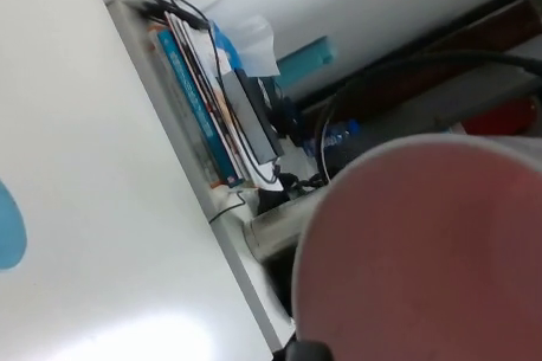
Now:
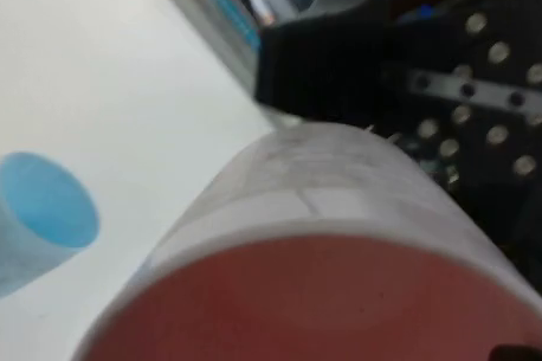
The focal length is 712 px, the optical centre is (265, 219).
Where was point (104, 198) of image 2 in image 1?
[29, 227]
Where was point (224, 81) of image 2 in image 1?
[166, 141]
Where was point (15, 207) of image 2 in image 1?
out of view
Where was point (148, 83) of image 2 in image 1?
[94, 125]
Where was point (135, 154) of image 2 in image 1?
[68, 190]
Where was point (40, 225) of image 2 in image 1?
out of view
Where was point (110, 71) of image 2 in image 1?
[59, 104]
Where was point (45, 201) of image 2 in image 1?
out of view
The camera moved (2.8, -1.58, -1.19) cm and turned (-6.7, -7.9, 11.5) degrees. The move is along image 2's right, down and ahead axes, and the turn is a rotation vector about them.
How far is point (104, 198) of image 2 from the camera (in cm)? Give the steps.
In image 1: (29, 227)
Lens distortion: small
Without the rotation = (29, 227) rotated by (6.7, 7.9, -11.5) degrees = (131, 181)
Parallax in x = 131 - 104 = 27 px
Pixels from centre = 131 - 265 = -134 px
Depth = (focal length * move right - pixels from centre * move ahead) / parallax = (712 * 2.8 - (-134) * (-1.19)) / 27 = (1993.6 - 159.46) / 27 = 1834.14 / 27 = 67.9 cm
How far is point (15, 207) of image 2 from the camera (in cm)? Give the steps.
In image 1: out of view, so can't triangulate
Depth by eye ≈ 47.4 cm
